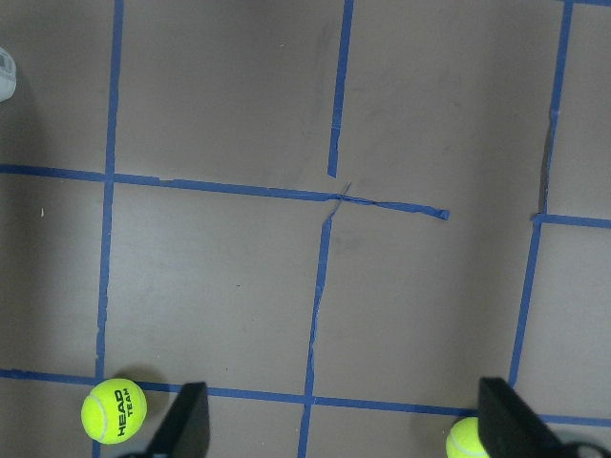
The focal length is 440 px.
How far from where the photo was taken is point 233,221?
49.6 centimetres

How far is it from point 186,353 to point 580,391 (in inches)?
18.44

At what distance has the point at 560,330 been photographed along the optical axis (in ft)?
1.69

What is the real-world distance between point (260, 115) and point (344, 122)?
0.301ft

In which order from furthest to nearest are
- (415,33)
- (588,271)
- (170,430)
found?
(588,271) > (415,33) > (170,430)

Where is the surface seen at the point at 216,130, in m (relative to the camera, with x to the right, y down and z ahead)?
(-0.098, -0.110, 0.484)

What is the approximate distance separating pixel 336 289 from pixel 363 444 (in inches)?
7.59

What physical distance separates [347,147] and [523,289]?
10.23 inches

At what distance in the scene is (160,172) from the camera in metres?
0.49

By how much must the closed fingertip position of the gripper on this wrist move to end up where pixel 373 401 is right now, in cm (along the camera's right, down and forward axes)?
(6.7, 14.4, 36.3)

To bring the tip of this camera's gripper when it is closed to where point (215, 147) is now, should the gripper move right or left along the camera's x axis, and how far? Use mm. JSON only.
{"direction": "left", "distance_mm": 112}

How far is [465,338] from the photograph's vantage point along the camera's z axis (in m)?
0.52

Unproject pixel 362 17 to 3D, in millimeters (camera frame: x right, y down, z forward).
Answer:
(59, -227, 470)

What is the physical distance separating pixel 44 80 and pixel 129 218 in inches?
6.78

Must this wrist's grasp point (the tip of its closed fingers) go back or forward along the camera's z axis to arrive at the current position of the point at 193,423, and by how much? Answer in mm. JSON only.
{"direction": "back", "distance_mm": 33}

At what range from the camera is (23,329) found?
0.51m

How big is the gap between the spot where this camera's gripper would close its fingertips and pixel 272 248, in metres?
0.35

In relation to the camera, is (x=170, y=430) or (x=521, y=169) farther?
(x=521, y=169)

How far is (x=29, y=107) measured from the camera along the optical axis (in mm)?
479

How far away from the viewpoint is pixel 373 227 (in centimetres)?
49.8

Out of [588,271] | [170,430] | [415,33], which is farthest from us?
[588,271]

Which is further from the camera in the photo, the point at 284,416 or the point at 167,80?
the point at 284,416

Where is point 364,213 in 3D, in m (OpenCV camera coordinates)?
(0.065, -0.020, 0.496)

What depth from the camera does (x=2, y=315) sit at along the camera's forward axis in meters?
0.51

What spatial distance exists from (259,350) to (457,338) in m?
0.23

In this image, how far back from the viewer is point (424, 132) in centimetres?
48.6
